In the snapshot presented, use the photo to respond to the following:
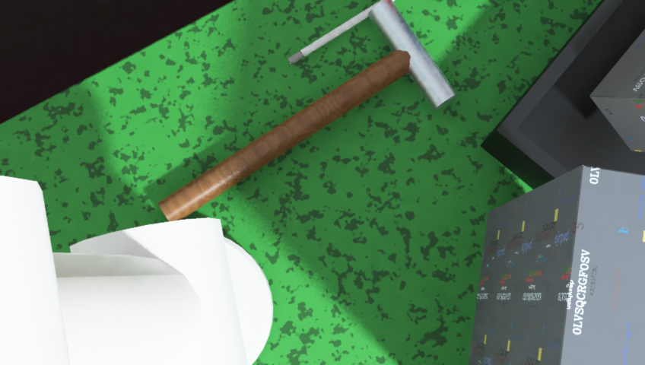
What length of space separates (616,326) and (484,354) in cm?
22.0

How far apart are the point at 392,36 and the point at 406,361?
0.298m

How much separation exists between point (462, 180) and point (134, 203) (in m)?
0.305

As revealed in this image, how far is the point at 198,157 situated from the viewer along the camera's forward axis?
0.784 meters

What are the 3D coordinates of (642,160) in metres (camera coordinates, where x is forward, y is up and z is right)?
(0.782, 0.021, 0.298)

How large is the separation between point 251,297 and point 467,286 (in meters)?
0.198

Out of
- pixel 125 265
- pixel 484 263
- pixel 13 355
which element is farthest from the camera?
pixel 484 263

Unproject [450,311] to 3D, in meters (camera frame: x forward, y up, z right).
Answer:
(0.766, -0.118, 0.117)

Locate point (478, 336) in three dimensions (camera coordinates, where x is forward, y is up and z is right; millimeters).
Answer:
(734, -135, 136)

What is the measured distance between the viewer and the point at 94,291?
1.343 feet

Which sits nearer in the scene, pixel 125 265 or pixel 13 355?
pixel 13 355

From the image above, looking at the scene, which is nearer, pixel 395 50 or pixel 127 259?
pixel 127 259

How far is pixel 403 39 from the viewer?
0.773 meters

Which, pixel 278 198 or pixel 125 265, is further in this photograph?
pixel 278 198

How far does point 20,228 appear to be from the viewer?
1.057 feet

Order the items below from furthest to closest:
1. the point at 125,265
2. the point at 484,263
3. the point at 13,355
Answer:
1. the point at 484,263
2. the point at 125,265
3. the point at 13,355

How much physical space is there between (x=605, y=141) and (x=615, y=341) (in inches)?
13.43

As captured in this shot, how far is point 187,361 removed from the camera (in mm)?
548

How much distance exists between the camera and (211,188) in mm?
756

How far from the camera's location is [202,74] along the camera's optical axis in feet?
2.608

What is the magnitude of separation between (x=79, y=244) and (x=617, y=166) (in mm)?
491

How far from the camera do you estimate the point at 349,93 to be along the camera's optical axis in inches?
30.19

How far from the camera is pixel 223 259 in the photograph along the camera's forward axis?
596 mm
